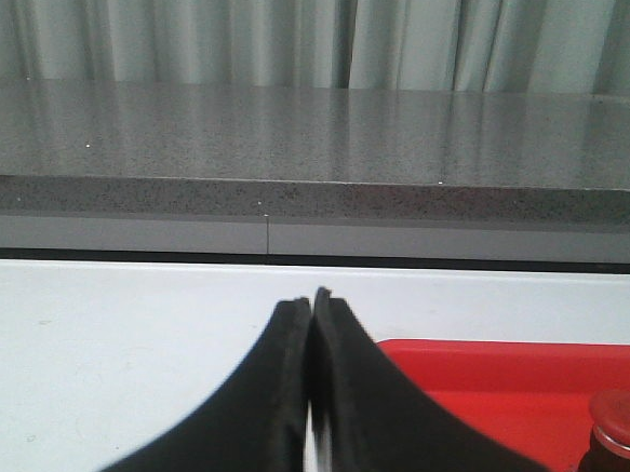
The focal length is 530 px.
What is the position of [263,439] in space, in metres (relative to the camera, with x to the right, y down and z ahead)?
(-0.007, 0.026, 0.068)

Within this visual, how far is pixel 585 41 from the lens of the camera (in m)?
1.093

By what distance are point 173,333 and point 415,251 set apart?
0.268 m

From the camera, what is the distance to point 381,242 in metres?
0.574

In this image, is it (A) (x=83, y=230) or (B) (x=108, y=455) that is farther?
(A) (x=83, y=230)

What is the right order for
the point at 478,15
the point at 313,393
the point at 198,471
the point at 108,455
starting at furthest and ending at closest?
the point at 478,15, the point at 108,455, the point at 313,393, the point at 198,471

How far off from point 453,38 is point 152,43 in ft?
2.070

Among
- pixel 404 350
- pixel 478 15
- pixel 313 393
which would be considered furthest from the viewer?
pixel 478 15

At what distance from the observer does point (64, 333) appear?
45.4 cm

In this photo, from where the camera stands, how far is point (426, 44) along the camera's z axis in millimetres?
1082

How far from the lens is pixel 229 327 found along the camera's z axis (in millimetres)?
468

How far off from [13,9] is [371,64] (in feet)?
2.464

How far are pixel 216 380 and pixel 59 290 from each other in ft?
0.702

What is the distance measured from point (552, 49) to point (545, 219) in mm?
735

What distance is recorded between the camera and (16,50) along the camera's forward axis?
1.114m

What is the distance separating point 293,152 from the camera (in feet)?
2.074

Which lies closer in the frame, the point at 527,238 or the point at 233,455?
the point at 233,455

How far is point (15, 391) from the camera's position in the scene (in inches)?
15.31

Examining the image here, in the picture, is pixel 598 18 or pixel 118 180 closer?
pixel 118 180

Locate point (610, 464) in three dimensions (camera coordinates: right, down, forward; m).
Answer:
(0.144, 0.111, 0.267)

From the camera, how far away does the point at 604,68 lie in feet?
3.714

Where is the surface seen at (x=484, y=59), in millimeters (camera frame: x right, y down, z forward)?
(354, -368, 1101)

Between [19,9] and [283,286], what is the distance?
37.26 inches
